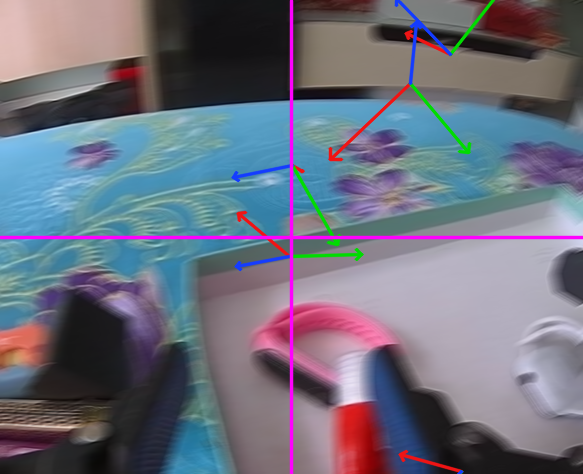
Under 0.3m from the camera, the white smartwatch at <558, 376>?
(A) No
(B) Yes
(B)
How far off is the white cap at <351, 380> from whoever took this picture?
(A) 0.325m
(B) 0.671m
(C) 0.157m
(C)
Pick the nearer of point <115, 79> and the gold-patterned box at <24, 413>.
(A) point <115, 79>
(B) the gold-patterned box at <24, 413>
(B)
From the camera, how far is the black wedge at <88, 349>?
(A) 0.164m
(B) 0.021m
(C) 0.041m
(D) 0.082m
(A)
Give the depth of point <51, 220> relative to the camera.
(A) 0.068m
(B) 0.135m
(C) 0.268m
(C)
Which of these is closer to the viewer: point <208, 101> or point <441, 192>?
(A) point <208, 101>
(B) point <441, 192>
(B)
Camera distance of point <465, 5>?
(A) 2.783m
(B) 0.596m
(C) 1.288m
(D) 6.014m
(C)
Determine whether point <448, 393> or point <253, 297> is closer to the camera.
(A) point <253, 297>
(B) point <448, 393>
(B)
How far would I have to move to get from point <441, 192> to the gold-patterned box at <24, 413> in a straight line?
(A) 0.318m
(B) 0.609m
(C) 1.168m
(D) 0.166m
(A)
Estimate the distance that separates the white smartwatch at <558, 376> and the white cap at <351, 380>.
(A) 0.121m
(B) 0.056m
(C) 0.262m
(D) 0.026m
(A)
